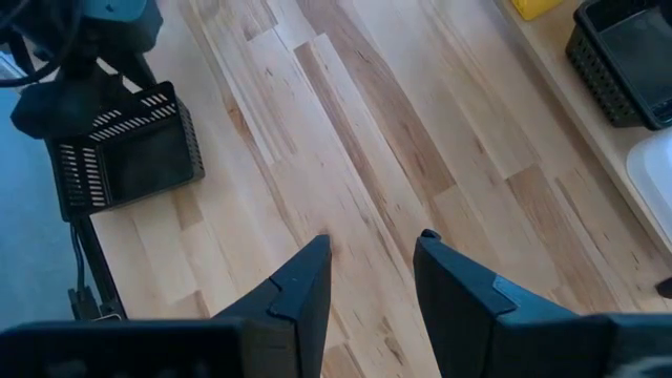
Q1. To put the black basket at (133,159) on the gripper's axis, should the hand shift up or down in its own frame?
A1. down

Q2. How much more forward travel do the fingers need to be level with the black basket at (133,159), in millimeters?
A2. 303 mm

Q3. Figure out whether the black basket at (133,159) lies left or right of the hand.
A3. left

